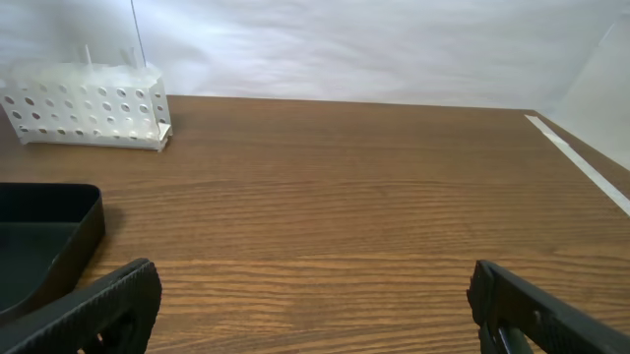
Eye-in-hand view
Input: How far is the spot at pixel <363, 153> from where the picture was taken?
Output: Roughly 0.468 m.
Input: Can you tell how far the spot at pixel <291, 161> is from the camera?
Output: Roughly 0.433 m.
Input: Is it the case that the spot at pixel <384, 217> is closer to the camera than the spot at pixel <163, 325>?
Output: No.
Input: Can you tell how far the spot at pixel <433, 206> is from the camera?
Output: Roughly 0.387 m.
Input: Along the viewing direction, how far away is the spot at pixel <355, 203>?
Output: Roughly 0.375 m.
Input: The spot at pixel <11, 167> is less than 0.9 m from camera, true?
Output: Yes.
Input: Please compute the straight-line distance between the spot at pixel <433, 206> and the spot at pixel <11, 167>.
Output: Roughly 0.498 m.
